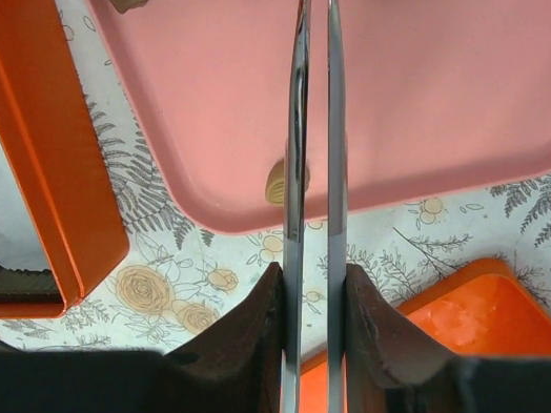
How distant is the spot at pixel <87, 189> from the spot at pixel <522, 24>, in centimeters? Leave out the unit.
23.2
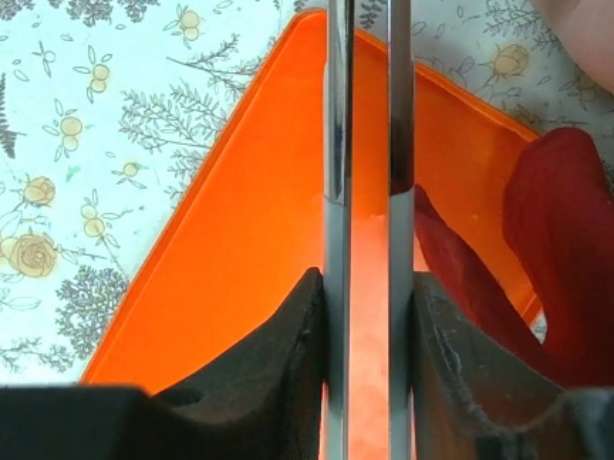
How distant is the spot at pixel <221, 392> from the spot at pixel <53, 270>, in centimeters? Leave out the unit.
34.4
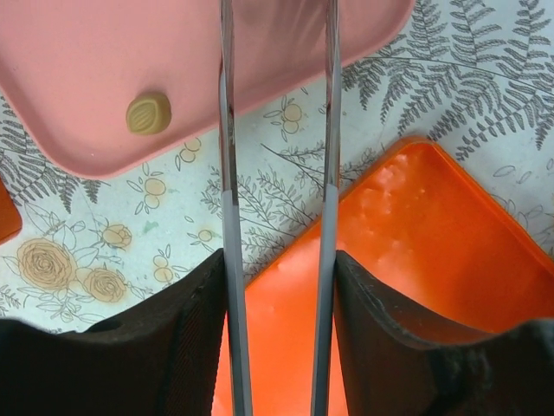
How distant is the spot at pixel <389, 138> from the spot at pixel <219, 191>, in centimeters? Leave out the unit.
10.5
